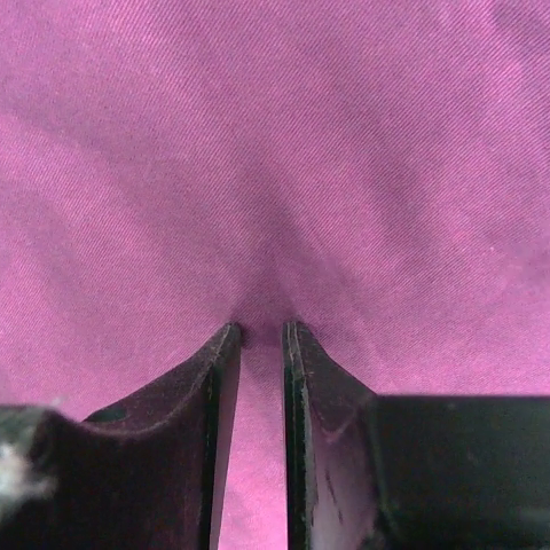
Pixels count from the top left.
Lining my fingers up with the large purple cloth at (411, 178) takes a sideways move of 4.0 centimeters right.
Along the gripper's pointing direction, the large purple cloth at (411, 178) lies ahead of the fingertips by 0.8 centimeters.
